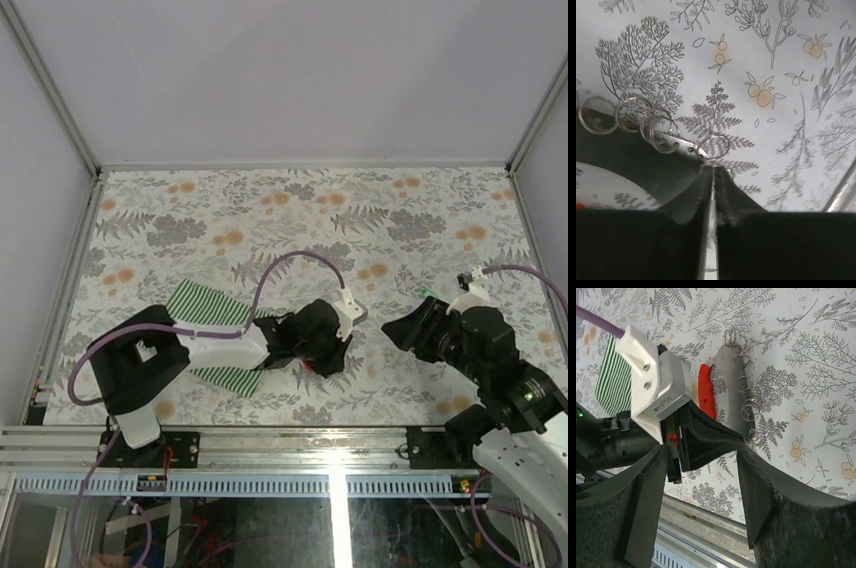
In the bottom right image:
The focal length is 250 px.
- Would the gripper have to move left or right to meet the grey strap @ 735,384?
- right
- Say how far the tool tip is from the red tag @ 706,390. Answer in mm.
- around 242mm
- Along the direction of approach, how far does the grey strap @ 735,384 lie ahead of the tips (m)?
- around 0.183m
